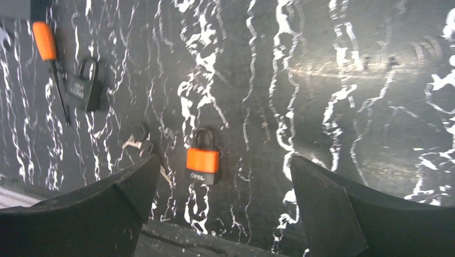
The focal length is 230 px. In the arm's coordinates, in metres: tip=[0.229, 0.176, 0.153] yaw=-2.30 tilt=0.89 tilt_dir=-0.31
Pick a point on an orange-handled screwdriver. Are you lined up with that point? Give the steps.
Orange-handled screwdriver: pixel (43, 35)
Where the gripper would land, going straight down: (273, 135)
Error right in the picture ≈ -0.397 m
Error up in the picture ≈ 0.164 m
Picture right, in the arm's axes = (cos(yaw), sin(yaw)) = (cos(-2.30), sin(-2.30)) = (-0.666, -0.746)
Picture up, in the arm's axes = (-sin(yaw), cos(yaw)) = (0.746, -0.666)
Move = error right × picture right + error up × picture up = -0.397 × (-0.666, -0.746) + 0.164 × (0.746, -0.666) = (0.387, 0.187) m
Target = tip + move = (0.229, 0.176) + (0.387, 0.187) = (0.616, 0.363) m
Length of the move = √(0.387² + 0.187²) = 0.430 m
Lined up (within 0.02 m)? 0.430 ≥ 0.02, so no
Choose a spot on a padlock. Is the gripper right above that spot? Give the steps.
Padlock: pixel (203, 158)
Where the gripper would land, going straight down: (273, 135)
Error right in the picture ≈ -0.085 m
Error up in the picture ≈ -0.030 m
Picture right, in the arm's axes = (cos(yaw), sin(yaw)) = (cos(-2.30), sin(-2.30)) = (-0.666, -0.746)
Picture up, in the arm's axes = (-sin(yaw), cos(yaw)) = (0.746, -0.666)
Move = error right × picture right + error up × picture up = -0.085 × (-0.666, -0.746) + (-0.030) × (0.746, -0.666) = (0.034, 0.083) m
Target = tip + move = (0.229, 0.176) + (0.034, 0.083) = (0.263, 0.259) m
Length of the move = √(0.034² + 0.083²) = 0.090 m
Lined up (within 0.02 m)? 0.090 ≥ 0.02, so no
